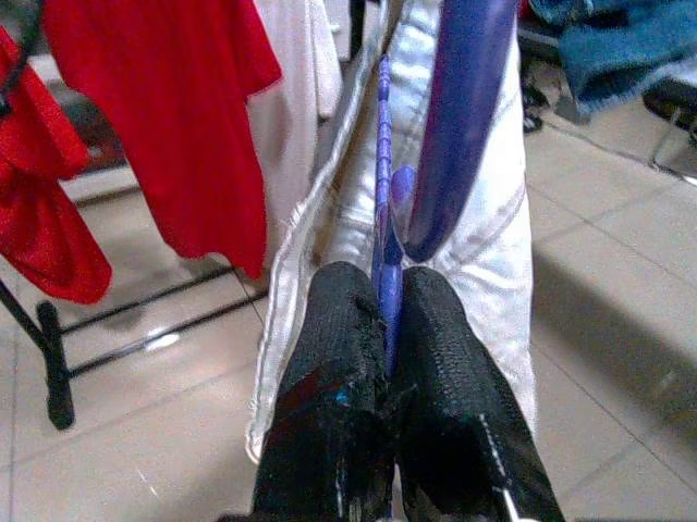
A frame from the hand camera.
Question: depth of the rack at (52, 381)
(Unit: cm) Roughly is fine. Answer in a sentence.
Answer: Along the camera's viewing axis, the rack at (52, 381) is 90 cm out.

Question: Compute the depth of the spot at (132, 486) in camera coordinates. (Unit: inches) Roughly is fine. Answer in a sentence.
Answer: The distance from the camera to the spot at (132, 486) is 31 in.

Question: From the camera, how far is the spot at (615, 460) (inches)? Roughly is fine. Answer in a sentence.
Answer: From the lens, the spot at (615, 460) is about 34 in away.

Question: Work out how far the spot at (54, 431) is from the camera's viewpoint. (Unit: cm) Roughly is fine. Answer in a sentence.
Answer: Seen from the camera, the spot at (54, 431) lies at a depth of 86 cm.

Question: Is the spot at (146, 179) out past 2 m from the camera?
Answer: no

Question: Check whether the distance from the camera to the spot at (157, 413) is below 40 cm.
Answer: no

